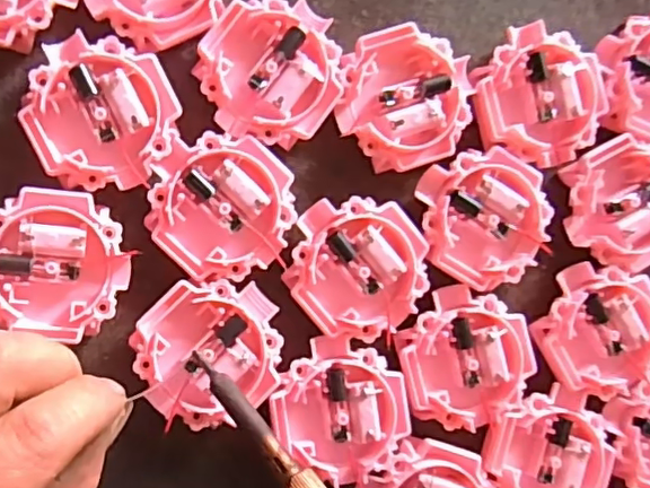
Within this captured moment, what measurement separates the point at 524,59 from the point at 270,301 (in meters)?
0.137

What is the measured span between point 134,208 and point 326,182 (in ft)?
0.250

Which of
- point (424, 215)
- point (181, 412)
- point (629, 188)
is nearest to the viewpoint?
point (181, 412)

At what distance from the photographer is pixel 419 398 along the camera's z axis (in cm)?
25.4

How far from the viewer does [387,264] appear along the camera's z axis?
9.83 inches

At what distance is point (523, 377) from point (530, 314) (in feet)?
0.092

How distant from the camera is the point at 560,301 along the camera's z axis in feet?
0.905

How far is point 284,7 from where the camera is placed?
0.243 m

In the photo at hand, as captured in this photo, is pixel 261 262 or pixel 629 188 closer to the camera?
pixel 261 262

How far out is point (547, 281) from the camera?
0.928 feet

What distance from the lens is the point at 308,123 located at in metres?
0.245

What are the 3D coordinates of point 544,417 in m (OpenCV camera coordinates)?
(0.085, 0.069, 0.270)

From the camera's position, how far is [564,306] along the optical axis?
27.4cm

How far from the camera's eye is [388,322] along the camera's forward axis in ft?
0.817

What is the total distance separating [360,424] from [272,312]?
53 millimetres

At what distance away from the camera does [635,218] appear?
0.933ft

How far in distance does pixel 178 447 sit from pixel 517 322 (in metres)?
0.141

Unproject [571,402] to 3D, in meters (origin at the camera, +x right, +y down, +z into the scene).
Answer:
(0.097, 0.064, 0.275)

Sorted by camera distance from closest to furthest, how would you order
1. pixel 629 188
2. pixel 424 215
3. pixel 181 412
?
pixel 181 412
pixel 424 215
pixel 629 188

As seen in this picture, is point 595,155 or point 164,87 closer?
point 164,87

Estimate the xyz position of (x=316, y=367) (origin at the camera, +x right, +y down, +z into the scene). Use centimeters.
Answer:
(-0.4, 4.6, 24.1)

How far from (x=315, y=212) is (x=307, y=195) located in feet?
0.034
